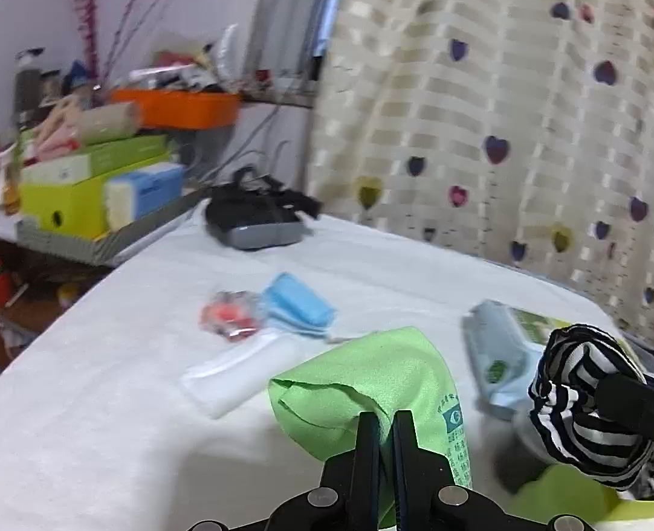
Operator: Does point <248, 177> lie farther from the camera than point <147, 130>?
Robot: no
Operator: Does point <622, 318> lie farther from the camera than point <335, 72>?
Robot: yes
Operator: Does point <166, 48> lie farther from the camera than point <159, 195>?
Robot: yes
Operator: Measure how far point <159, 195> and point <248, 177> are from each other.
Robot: Close to 15.8 cm.
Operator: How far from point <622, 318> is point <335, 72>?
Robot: Approximately 97.2 cm.
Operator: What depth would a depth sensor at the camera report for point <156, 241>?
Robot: 50.5 cm or so.
